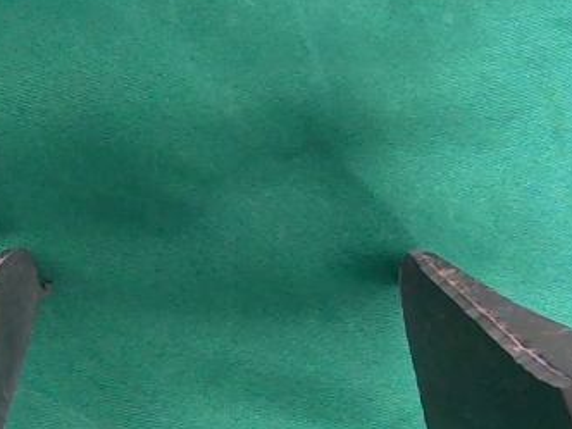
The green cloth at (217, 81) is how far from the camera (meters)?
0.147 m.

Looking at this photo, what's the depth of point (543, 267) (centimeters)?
16.8 cm.

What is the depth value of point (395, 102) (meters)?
0.154 m.

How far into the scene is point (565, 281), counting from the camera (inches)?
6.7 in.

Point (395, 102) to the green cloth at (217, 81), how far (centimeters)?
4.0 cm.

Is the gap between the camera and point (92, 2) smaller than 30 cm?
Yes.

